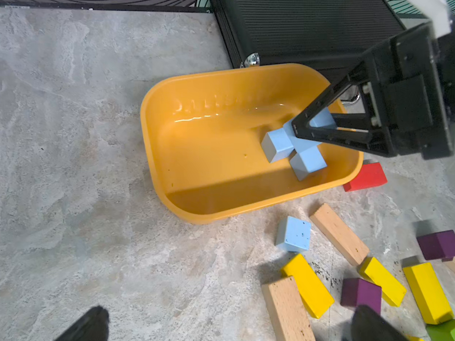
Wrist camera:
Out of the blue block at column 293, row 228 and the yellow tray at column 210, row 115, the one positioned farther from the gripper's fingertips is the yellow tray.
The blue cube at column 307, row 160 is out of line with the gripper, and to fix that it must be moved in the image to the left.
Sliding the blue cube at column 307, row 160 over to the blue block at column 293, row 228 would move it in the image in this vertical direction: down.
